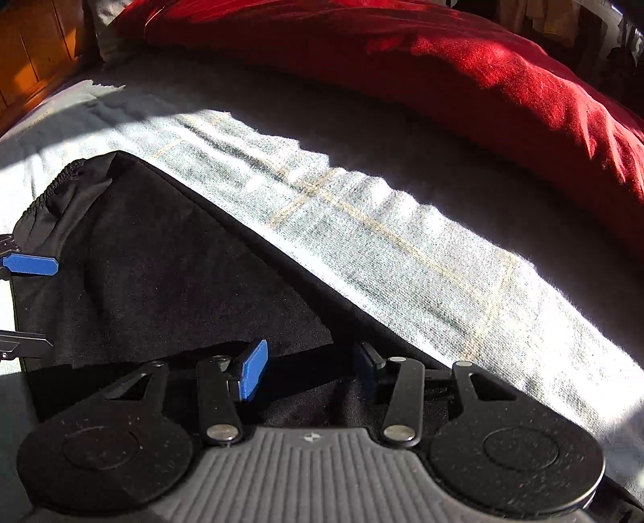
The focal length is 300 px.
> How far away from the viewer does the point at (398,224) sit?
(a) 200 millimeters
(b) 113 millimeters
(a) 200 millimeters
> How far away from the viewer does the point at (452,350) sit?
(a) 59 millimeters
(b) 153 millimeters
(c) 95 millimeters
(b) 153 millimeters
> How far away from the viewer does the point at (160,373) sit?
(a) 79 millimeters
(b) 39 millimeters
(a) 79 millimeters
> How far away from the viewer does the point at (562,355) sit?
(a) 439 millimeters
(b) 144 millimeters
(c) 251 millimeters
(b) 144 millimeters
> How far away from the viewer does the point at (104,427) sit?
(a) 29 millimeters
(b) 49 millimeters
(b) 49 millimeters
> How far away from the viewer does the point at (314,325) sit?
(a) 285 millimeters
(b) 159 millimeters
(b) 159 millimeters
